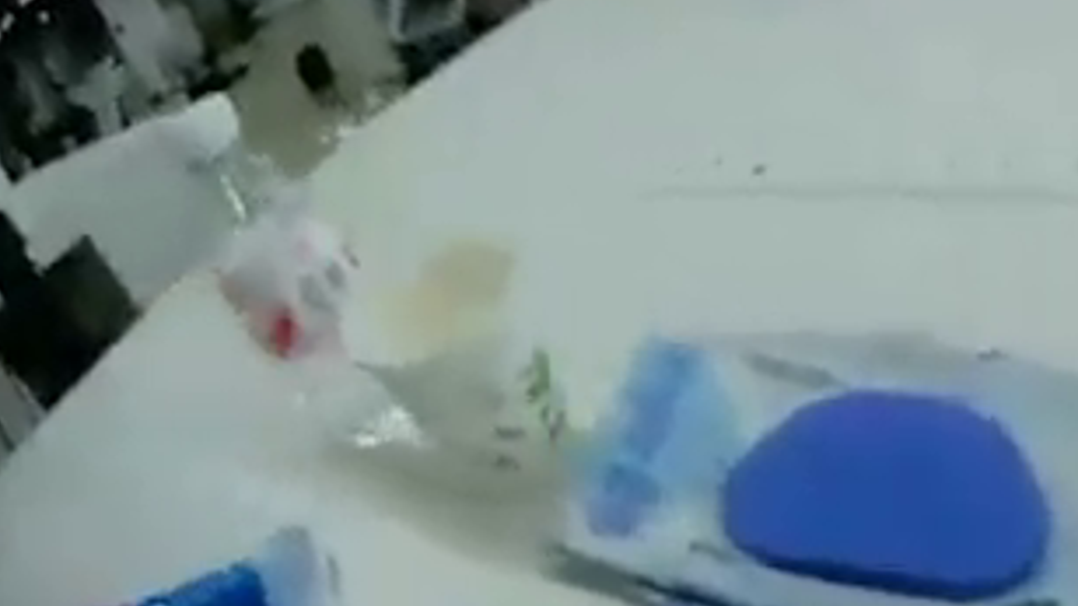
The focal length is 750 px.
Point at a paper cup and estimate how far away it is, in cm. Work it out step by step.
Pixel: (439, 341)
Edges: (420, 275), (492, 468)
Apparent size = sqrt((492 - 420)**2 + (468 - 275)**2) = 206 px
Actual size ~ 8.0 cm
Depth = focal length * actual size / apparent size = 750 * 8.0 / 206 = 29.1 cm
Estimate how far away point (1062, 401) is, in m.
0.210
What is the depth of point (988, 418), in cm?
21.8
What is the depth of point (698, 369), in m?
0.285
